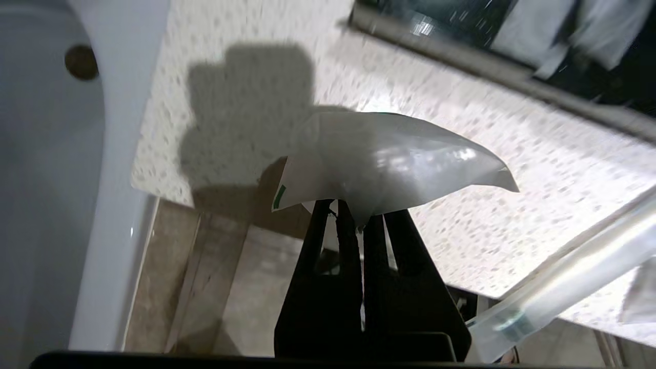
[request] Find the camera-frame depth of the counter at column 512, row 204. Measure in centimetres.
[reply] 20.9 centimetres
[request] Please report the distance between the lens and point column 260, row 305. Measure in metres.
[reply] 1.244 metres
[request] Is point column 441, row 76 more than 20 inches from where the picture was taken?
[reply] no
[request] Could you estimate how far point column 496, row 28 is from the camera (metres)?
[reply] 0.177 metres
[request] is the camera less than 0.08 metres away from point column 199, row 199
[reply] no
